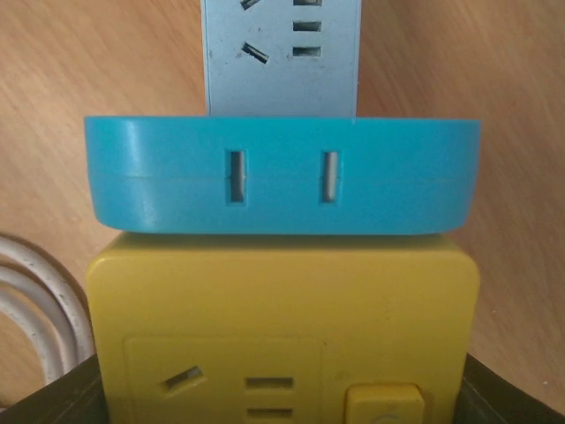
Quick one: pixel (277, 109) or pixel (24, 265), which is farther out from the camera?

Pixel (24, 265).

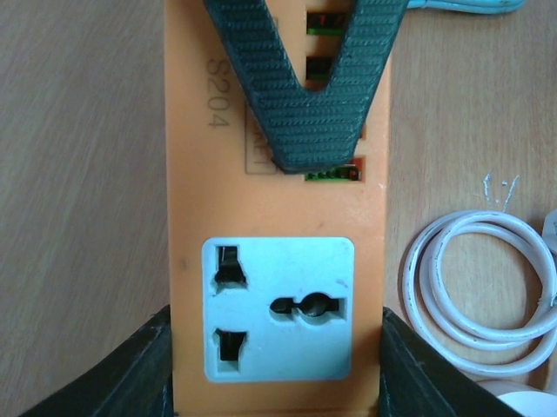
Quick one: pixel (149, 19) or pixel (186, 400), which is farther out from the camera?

Pixel (149, 19).

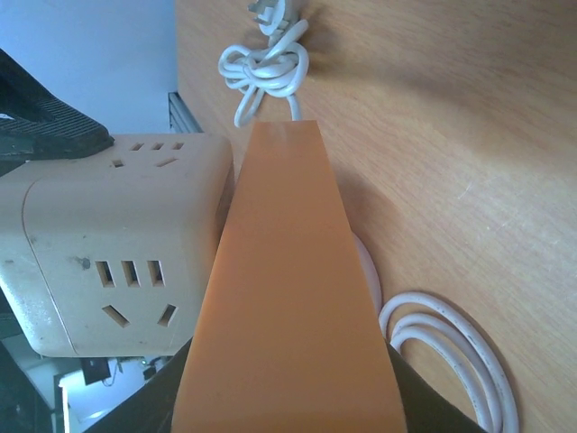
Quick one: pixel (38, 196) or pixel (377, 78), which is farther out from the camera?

Pixel (377, 78).

